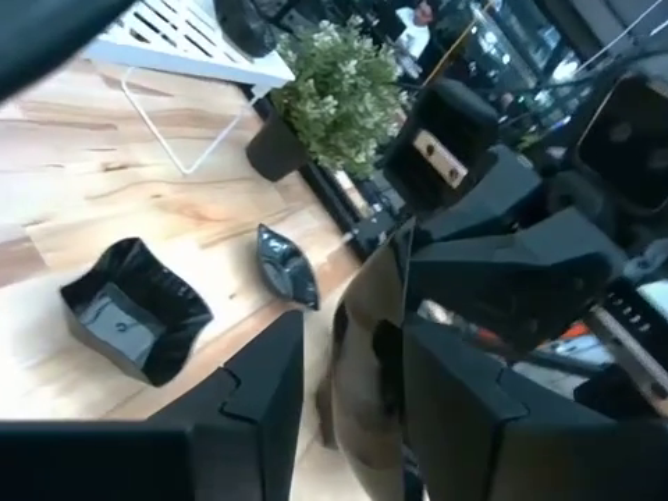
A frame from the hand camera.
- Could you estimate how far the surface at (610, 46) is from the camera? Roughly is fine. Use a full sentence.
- The surface at (610, 46) is at a depth of 387 cm.
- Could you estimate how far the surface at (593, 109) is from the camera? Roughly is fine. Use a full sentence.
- The surface at (593, 109) is at a depth of 19 cm.
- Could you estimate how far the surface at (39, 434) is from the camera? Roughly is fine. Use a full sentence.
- The surface at (39, 434) is at a depth of 3 cm.
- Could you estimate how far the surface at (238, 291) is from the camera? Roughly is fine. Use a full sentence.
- The surface at (238, 291) is at a depth of 45 cm.
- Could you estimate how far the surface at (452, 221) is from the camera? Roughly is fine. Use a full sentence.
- The surface at (452, 221) is at a depth of 18 cm.
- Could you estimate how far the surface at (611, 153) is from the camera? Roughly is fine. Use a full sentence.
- The surface at (611, 153) is at a depth of 18 cm.
